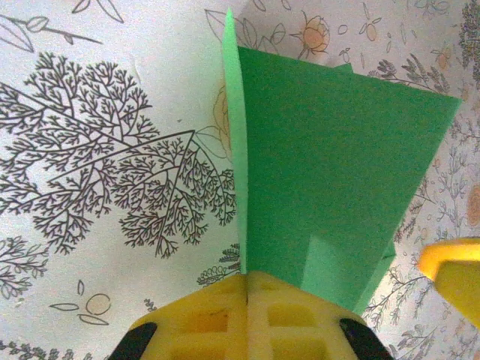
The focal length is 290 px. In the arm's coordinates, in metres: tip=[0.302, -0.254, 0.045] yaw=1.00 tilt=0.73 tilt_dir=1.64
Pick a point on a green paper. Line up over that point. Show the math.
Green paper: pixel (342, 144)
Going straight down, the gripper lands at: (206, 264)
Gap right in the image ≈ 0.038 m
Gap up in the image ≈ 0.047 m
Image right, in the arm's axes = (cos(yaw), sin(yaw)) = (cos(1.00), sin(1.00)) = (0.540, 0.841)
Image up, in the arm's axes = (-sin(yaw), cos(yaw)) = (-0.841, 0.540)
Move = gap right · image right + gap up · image up = 0.038 · (0.540, 0.841) + 0.047 · (-0.841, 0.540) = (-0.019, 0.057) m
New position = tip + move = (0.302, -0.254) + (-0.019, 0.057) = (0.283, -0.197) m
Distance to move = √((-0.019)² + 0.057²) = 0.060 m
Lined up before the move (within 0.02 m)? 0.060 ≥ 0.02, so no
